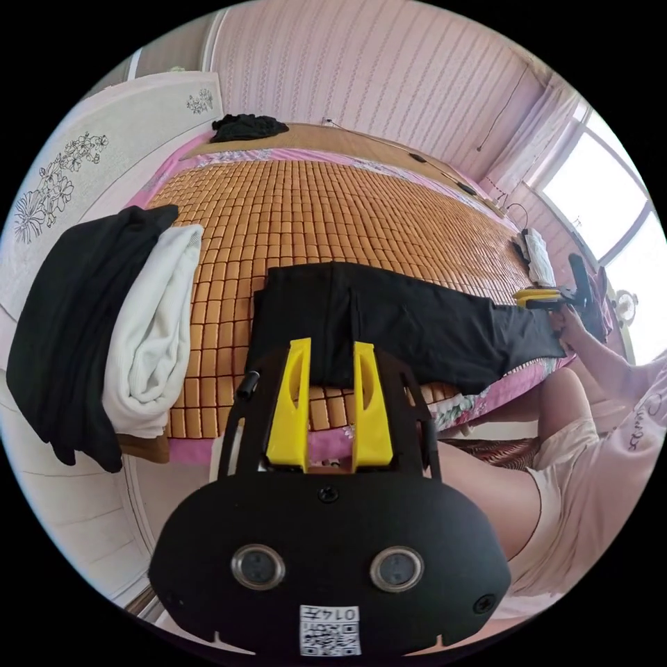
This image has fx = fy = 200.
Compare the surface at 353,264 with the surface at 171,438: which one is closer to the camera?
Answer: Closer: the surface at 171,438
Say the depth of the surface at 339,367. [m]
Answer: It's 0.220 m away.
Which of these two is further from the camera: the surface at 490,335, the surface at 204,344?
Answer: It's the surface at 490,335.
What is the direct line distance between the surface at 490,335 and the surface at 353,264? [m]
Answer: Somewhere around 0.295 m.
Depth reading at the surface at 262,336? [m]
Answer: I'd estimate 0.215 m.
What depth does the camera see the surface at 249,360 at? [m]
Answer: I'd estimate 0.207 m.
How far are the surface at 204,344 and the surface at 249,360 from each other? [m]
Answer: Approximately 0.067 m.
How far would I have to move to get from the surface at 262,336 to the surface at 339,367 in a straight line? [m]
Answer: My estimate is 0.094 m.
